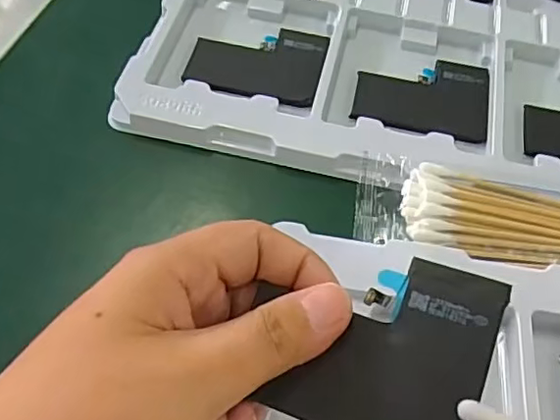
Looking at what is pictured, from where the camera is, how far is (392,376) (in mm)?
178

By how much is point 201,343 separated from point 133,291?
2.5cm

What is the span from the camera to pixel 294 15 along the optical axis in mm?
372

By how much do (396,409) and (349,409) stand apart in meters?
0.014

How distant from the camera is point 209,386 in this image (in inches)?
6.37

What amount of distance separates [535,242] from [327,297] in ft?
0.479

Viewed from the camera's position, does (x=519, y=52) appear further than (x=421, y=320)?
Yes

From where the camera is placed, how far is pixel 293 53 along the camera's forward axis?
1.154 feet

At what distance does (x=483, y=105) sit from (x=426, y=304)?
194 mm

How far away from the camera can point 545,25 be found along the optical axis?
368mm

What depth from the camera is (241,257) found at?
190 millimetres

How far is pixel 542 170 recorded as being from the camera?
30.7 centimetres

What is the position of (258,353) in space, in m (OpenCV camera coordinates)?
(-0.006, 0.042, 0.170)

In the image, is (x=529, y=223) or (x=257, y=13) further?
(x=257, y=13)

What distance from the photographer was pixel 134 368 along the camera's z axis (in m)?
0.154

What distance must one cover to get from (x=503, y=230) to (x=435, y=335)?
0.121 metres

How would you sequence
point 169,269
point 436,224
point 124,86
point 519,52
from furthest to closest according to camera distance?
point 519,52
point 124,86
point 436,224
point 169,269

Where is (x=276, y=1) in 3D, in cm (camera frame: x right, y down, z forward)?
(-0.2, -13.3, 37.5)

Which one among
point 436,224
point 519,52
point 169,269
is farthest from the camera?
point 519,52

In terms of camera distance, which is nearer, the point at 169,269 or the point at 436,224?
the point at 169,269

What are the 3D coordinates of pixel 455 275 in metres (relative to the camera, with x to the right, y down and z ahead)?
(0.056, 0.021, 0.187)

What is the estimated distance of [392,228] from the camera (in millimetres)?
283

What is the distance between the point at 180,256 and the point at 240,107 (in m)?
0.158
